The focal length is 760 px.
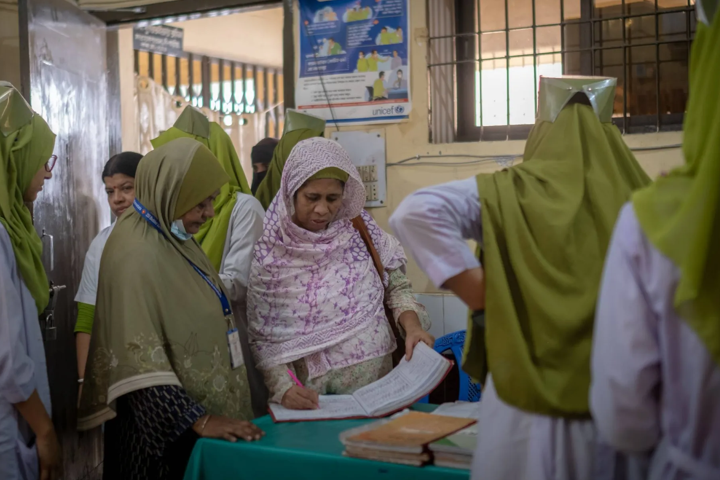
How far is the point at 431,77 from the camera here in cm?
355

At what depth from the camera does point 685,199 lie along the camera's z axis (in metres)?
1.09

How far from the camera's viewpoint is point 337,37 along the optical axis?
144 inches

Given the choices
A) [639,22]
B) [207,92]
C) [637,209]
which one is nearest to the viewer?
[637,209]

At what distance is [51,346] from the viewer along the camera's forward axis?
11.0 feet

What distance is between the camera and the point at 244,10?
149 inches

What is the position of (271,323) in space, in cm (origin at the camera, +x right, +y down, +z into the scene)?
(-29, 27, 249)

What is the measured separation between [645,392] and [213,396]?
1287 millimetres

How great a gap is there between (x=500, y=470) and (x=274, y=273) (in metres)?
1.28

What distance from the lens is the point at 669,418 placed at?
113cm

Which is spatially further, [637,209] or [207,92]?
[207,92]

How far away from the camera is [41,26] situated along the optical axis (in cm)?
345

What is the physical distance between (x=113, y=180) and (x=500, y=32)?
1892 mm

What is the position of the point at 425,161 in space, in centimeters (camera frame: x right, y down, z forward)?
(30, -36, 354)

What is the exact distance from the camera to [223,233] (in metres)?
3.12

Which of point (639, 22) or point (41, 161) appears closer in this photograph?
point (41, 161)

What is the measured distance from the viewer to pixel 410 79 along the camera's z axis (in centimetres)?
355

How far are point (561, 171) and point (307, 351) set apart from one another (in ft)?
3.77

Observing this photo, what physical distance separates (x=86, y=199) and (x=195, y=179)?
201cm

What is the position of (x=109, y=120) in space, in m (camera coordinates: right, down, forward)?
(-1.42, -0.68, 4.27)

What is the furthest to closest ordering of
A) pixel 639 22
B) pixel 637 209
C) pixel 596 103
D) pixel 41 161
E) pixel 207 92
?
pixel 207 92 → pixel 639 22 → pixel 41 161 → pixel 596 103 → pixel 637 209

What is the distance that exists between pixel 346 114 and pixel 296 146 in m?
1.08
